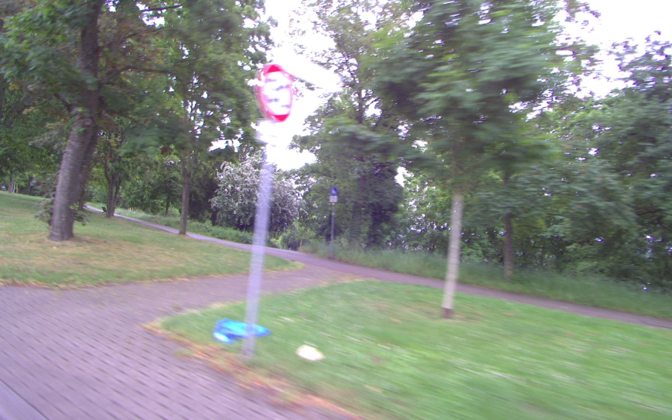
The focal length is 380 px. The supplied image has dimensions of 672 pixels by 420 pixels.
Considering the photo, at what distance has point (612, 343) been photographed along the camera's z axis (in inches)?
239

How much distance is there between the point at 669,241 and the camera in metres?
17.5

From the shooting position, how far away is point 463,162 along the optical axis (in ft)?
22.1

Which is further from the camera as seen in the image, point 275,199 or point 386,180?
point 275,199

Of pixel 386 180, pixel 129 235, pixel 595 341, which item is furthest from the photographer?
pixel 386 180

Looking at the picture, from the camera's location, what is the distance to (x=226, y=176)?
1244 inches

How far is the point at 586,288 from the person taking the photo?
491 inches

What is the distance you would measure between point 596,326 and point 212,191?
29.0 metres

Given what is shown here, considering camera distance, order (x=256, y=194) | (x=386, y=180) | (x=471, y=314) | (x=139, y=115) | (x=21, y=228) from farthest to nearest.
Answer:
(x=256, y=194) → (x=386, y=180) → (x=21, y=228) → (x=139, y=115) → (x=471, y=314)

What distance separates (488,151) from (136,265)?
25.5 ft

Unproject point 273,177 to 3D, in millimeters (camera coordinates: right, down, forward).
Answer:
(-4937, -2404, 29489)

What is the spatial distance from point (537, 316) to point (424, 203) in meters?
27.7

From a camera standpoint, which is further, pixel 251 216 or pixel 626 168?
pixel 251 216

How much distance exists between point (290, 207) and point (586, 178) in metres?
22.0

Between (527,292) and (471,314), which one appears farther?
(527,292)

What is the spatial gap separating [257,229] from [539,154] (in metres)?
31.2

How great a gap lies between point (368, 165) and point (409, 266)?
447 cm

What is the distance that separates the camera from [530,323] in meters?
7.12

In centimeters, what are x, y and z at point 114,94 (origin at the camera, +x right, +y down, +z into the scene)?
(-537, -270, 910)

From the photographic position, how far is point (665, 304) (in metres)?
11.7

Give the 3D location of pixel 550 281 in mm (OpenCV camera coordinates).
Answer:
(7354, 2385, 13050)

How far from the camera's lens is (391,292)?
867 centimetres

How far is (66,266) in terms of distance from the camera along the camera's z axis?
7.05 m
